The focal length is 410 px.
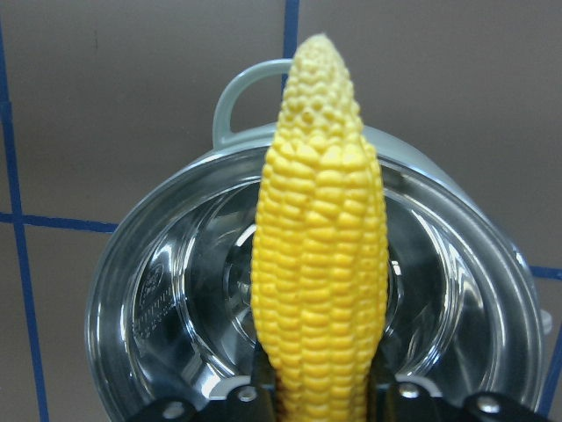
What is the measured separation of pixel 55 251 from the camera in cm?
36.8

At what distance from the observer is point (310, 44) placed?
0.402ft

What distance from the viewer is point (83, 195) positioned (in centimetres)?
35.1

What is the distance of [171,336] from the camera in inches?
11.26

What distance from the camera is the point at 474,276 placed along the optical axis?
21.1 centimetres

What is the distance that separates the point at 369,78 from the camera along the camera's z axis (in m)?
0.299

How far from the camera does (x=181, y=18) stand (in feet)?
0.999

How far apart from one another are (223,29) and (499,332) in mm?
270

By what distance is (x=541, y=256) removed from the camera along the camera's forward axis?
0.316 meters

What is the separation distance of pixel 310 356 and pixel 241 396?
0.088ft

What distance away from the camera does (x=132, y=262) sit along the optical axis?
0.217 meters

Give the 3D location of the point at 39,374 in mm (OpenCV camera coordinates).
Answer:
(-247, 164, 406)

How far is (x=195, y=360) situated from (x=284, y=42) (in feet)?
0.803

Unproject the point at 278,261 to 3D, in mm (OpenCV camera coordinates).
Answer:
(-2, 16, 126)

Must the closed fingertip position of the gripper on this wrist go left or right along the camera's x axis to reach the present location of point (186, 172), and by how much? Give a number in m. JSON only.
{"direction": "left", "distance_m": 0.058}

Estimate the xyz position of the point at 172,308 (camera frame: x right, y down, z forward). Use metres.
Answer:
(-0.080, 0.070, 0.289)

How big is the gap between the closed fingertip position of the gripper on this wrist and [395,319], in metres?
0.161

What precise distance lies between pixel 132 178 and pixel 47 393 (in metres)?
0.250

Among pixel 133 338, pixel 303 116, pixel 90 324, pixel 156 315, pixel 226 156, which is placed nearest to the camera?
pixel 303 116

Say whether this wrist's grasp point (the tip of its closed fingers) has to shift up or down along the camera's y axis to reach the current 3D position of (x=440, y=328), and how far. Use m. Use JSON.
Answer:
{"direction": "down", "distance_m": 0.021}

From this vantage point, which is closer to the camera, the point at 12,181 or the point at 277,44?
the point at 277,44

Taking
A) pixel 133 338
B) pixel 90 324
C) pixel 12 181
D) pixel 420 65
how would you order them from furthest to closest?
pixel 12 181 → pixel 420 65 → pixel 133 338 → pixel 90 324

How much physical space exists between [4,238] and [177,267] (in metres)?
0.202

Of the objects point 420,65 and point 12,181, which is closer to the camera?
point 420,65

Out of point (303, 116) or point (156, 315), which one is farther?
point (156, 315)

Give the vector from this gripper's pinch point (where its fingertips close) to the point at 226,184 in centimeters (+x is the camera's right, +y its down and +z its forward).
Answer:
(-4.0, -7.1, 3.5)

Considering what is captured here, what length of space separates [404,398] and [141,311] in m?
0.184
